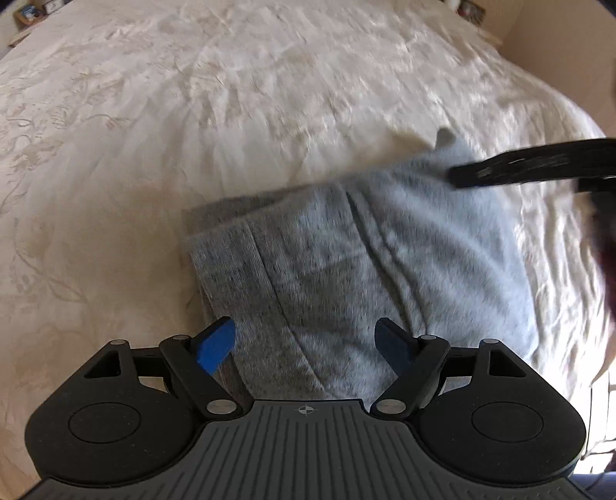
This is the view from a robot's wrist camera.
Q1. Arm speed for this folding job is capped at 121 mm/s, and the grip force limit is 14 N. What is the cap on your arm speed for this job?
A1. 121 mm/s

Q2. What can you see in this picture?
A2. Your black gripper with blue fingertips is over a bunched-up grey piece of fabric on a cream, textured cover, and another dark gripper or tool reaches in from the right.

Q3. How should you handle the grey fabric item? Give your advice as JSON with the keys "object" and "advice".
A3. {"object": "grey fabric item", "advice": "Pinch a fold or edge of the cloth without catching the cover beneath, then lift slowly and smooth it out before folding."}

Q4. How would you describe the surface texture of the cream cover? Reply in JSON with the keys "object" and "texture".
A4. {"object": "cream cover", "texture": "crinkled, with a raised swirling pattern"}

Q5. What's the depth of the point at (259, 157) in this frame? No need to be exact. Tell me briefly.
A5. 236 millimetres or so.

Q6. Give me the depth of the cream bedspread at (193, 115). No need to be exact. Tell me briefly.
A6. The camera is 247 millimetres from the cream bedspread at (193, 115).

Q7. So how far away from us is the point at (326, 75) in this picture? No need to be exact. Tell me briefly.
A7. That's 311 millimetres.

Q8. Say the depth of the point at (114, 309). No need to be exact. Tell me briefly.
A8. Roughly 165 millimetres from the viewpoint.

